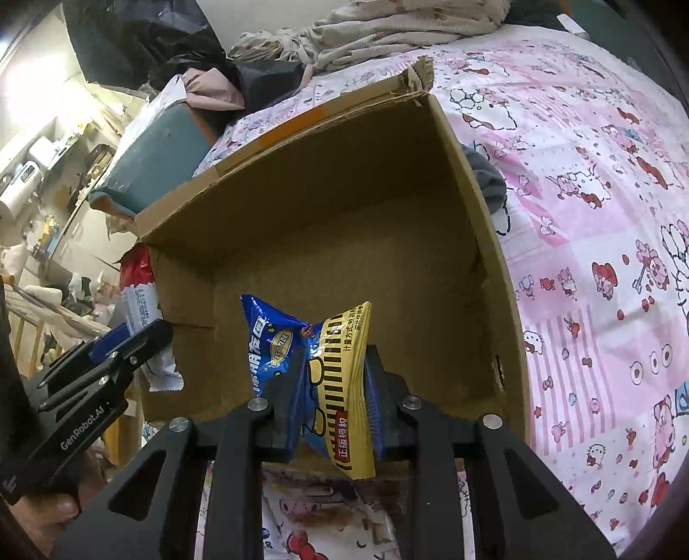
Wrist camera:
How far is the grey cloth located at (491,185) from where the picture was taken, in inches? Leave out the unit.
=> 7.8
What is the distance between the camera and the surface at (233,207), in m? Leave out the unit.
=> 0.199
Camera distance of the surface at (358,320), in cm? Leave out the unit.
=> 11.0
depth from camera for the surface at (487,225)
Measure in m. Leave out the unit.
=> 0.094
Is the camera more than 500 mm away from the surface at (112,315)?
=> Yep.
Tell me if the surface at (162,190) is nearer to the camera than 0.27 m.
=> Nope.
